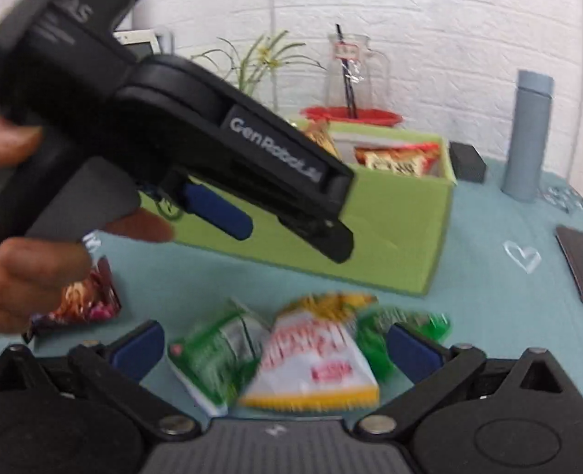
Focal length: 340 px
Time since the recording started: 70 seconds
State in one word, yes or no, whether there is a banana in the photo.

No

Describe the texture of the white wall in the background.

Painted brick

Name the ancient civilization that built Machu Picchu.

The Inca

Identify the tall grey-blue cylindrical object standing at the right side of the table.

It looks like a bottle or flask.

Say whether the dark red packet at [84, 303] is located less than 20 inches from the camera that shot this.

yes

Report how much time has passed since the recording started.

70 seconds have passed since the recording started.

